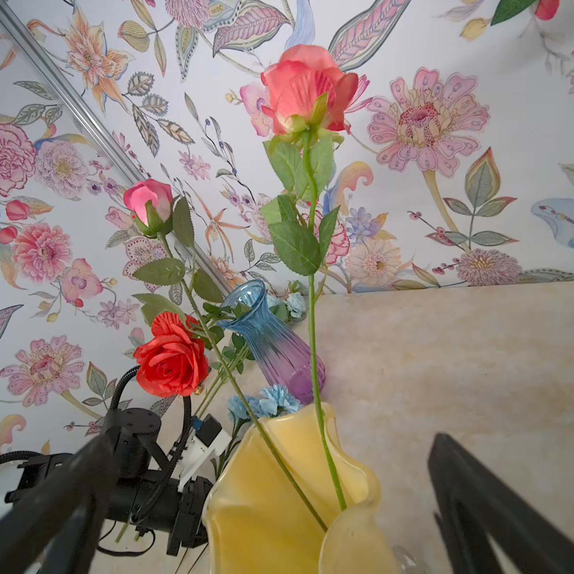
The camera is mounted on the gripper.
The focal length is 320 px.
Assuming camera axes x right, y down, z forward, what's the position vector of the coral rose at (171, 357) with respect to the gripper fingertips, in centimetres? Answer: (-10.4, 2.9, 24.1)
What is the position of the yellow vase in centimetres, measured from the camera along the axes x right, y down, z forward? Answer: (-0.3, 21.0, 27.6)
